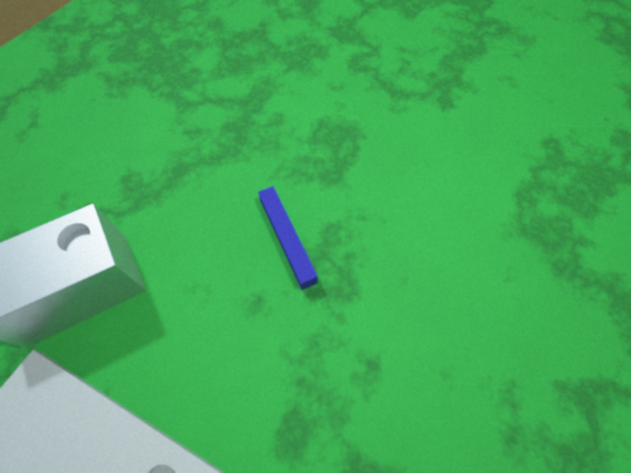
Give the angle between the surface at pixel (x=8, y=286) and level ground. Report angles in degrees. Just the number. 0
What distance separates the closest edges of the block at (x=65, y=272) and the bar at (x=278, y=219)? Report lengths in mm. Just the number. 105
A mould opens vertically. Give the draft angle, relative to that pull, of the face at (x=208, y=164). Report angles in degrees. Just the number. 90
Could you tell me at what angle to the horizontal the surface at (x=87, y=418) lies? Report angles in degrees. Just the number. 0
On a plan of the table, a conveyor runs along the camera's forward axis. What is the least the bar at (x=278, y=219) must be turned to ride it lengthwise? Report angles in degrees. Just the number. 25
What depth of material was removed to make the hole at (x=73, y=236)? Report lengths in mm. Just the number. 8
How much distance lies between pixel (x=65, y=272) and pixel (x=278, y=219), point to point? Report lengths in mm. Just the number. 144
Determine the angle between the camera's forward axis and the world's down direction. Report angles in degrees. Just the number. 27
